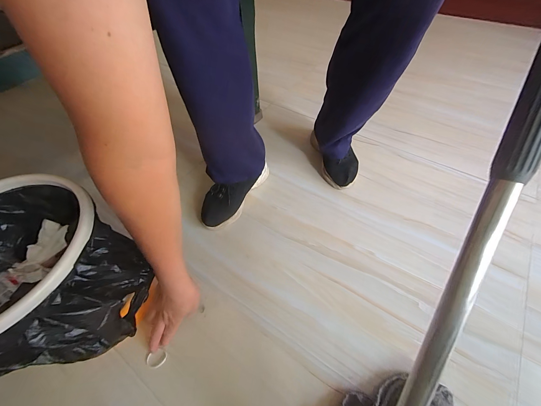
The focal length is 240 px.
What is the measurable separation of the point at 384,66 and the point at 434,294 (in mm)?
418

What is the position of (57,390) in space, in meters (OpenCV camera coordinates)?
(-0.360, 0.317, 0.403)

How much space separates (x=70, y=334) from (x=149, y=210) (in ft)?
0.563

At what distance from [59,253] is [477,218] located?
1.737ft

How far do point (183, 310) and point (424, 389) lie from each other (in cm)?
32.6

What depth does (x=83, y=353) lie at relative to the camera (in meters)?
0.286

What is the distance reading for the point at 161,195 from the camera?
256 millimetres

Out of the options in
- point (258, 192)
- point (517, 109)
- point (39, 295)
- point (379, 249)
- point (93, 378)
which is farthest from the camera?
point (258, 192)

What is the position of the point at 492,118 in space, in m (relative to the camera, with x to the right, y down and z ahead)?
(0.765, -0.292, 0.823)

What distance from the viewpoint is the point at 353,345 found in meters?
0.427

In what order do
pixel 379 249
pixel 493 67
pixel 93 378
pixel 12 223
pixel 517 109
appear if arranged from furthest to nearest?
pixel 493 67 → pixel 379 249 → pixel 93 378 → pixel 12 223 → pixel 517 109

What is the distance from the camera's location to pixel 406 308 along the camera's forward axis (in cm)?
45.8

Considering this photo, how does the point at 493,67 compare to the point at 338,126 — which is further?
the point at 493,67

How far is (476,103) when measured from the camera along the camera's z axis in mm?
898

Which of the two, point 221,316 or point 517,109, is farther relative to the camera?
point 221,316

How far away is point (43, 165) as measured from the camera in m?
1.044

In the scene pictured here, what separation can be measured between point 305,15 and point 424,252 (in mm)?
1615

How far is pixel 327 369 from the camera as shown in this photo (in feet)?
1.326

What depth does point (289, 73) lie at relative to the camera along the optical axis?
5.234 feet

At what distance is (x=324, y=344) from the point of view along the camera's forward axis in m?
0.429

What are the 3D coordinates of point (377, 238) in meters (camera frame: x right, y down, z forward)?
(0.250, 0.083, 0.556)

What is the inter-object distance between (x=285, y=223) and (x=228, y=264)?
6.44 inches

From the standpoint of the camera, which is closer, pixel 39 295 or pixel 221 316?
pixel 39 295
